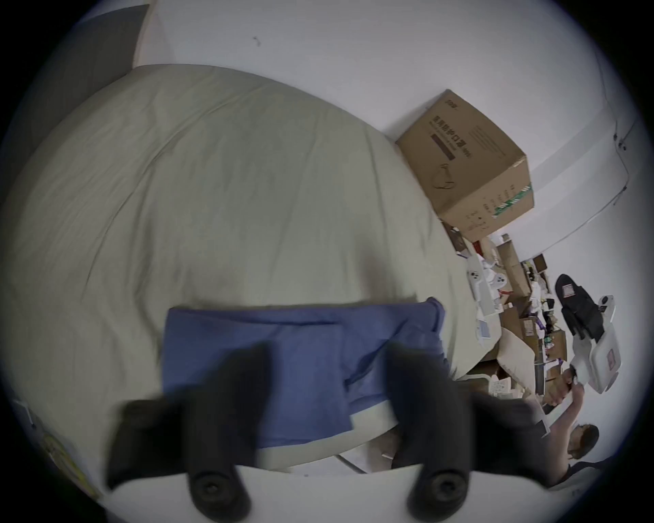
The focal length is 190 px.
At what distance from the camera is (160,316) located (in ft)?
0.497

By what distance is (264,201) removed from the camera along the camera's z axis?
11.28 inches

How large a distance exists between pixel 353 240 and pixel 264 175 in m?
0.201

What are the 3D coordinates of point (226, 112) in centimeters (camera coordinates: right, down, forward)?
(-24.5, -36.6, 33.5)

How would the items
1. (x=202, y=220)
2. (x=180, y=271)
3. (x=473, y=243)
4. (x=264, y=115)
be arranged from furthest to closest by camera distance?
(x=473, y=243), (x=264, y=115), (x=202, y=220), (x=180, y=271)

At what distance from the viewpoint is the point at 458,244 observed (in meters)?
0.750

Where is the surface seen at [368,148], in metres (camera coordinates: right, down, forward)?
(0.154, -0.430, 0.640)

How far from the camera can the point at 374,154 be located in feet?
2.123

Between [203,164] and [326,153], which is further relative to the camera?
[326,153]

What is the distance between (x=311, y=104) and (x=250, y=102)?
30.9 cm

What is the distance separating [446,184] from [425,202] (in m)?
0.152

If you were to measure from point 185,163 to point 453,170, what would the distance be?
94.0cm

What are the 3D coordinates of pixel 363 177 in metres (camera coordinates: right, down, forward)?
(0.101, -0.233, 0.496)

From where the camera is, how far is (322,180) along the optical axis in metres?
0.387

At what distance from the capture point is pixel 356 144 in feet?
1.953

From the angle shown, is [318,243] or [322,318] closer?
[322,318]

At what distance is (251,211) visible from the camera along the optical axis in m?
0.266

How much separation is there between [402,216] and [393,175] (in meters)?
0.229

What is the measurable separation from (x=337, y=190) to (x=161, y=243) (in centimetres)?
34.1

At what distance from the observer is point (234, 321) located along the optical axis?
0.597 ft

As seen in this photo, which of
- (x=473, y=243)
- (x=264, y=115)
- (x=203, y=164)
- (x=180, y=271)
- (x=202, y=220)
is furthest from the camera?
(x=473, y=243)

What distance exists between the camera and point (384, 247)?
0.403 metres
